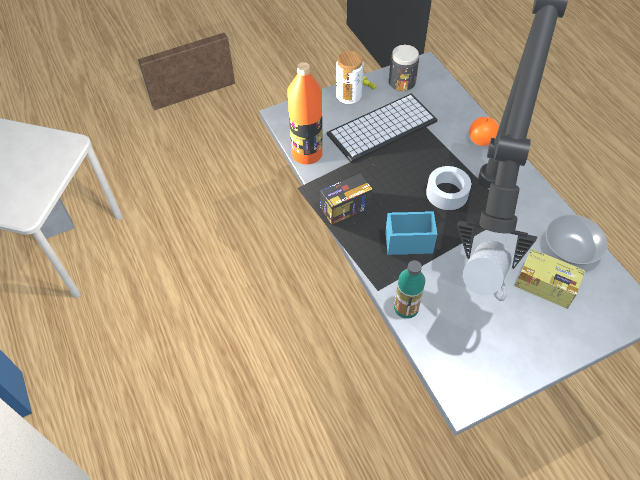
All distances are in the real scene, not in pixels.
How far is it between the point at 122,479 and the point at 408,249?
123.1 centimetres

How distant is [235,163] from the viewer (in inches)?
112.17

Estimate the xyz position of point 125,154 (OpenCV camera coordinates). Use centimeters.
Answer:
(-86.6, -38.1, 288.7)

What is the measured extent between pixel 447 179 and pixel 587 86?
1.728 metres

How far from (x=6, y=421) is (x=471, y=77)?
2507 mm

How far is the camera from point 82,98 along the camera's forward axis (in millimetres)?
3094

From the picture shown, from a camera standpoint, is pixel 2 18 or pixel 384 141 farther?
pixel 2 18

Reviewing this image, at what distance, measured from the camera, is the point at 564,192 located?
2.735 m

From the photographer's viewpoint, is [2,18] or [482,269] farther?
[2,18]

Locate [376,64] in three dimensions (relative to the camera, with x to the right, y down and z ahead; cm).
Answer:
(27.9, -86.8, 320.5)

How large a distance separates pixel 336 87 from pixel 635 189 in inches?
60.53

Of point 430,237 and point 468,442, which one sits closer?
point 430,237

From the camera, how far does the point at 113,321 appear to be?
241.5cm

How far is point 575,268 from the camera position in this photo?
153.1 cm

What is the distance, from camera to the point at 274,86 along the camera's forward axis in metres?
3.125

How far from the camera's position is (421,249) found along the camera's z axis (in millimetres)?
1624

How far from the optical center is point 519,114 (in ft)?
4.023

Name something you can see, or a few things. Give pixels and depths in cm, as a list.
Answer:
- box [346,198]: 164.7 cm
- bin [411,240]: 159.0 cm
